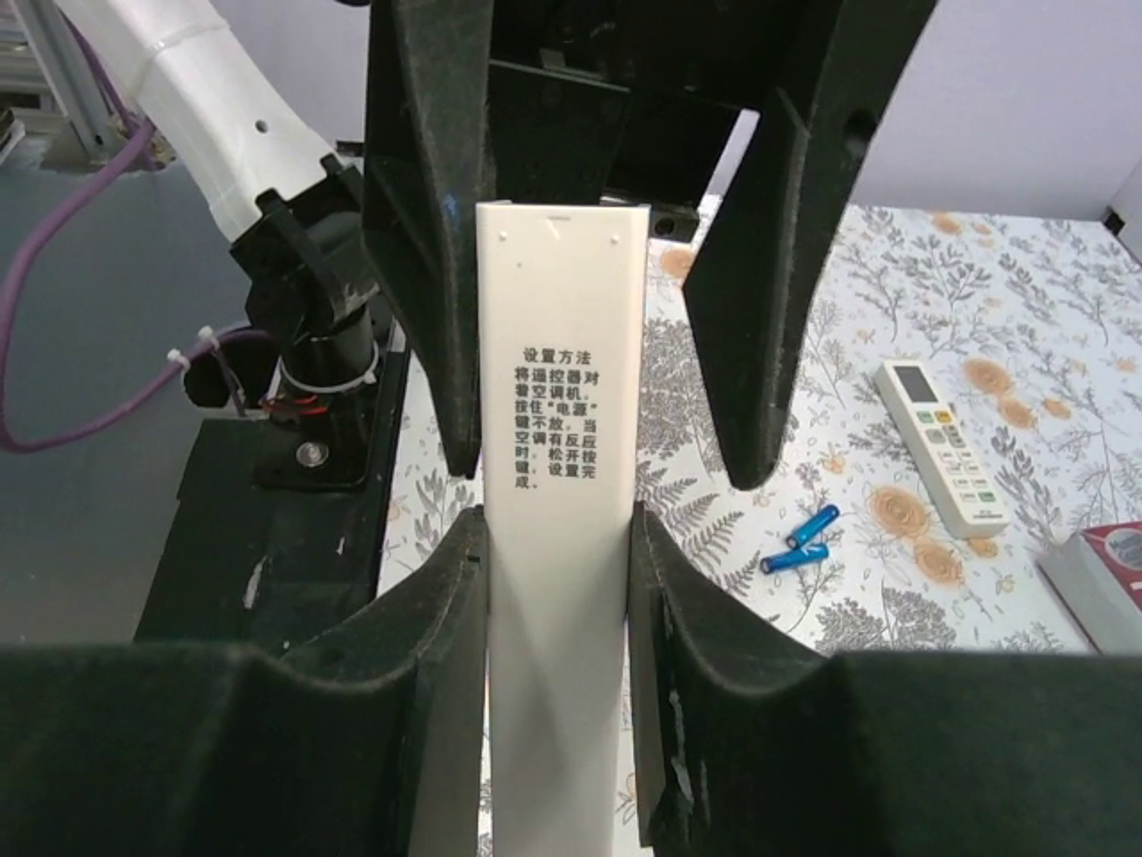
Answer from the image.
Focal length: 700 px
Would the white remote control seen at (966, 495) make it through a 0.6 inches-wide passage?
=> no
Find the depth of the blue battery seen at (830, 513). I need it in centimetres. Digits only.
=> 45.0
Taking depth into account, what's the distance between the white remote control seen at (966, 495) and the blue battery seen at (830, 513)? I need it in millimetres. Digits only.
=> 94
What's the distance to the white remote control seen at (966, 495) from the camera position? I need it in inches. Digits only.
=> 18.0
